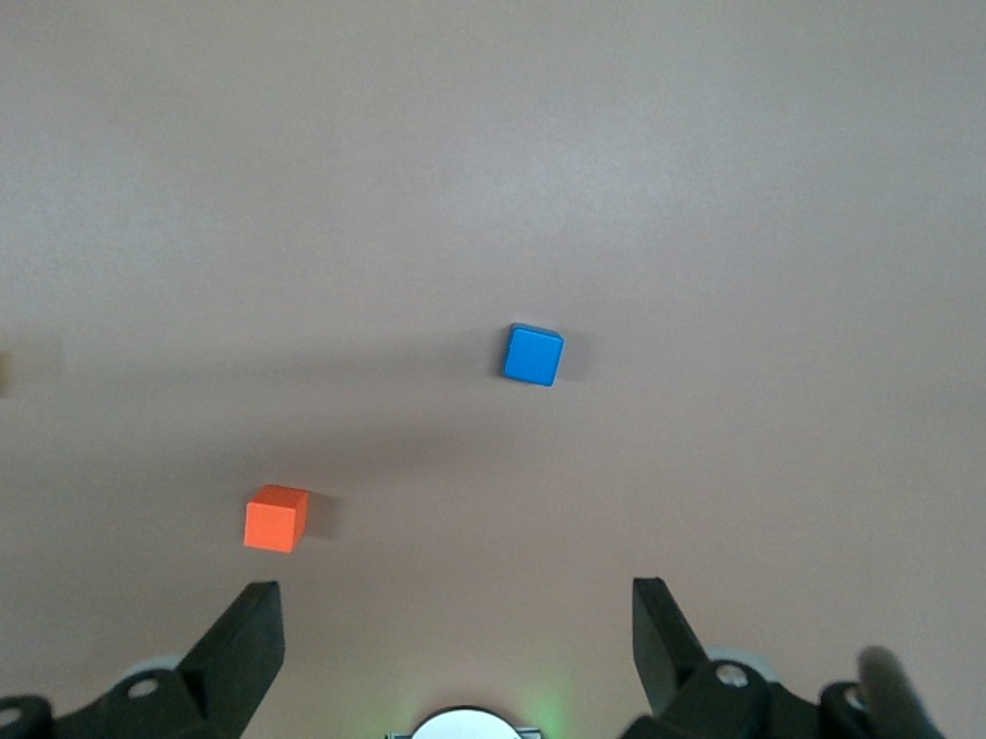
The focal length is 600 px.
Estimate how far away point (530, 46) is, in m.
0.57
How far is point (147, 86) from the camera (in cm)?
57.1
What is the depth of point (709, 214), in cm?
60.4
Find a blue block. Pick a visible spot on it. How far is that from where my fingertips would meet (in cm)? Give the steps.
Where the fingertips would meet: pixel (457, 588), depth ≈ 16.4 cm
Blue block: pixel (535, 347), depth ≈ 57.9 cm
Ahead = object depth - fingertip depth = 57.9 - 16.4 = 41.5 cm
Right of the fingertips ≈ 4.8 cm
Down from the fingertips ≈ -8.4 cm
Straight-line distance = √(ahead² + right² + down²) = √(41.5² + 4.8² + (-8.4)²) = 42.6 cm
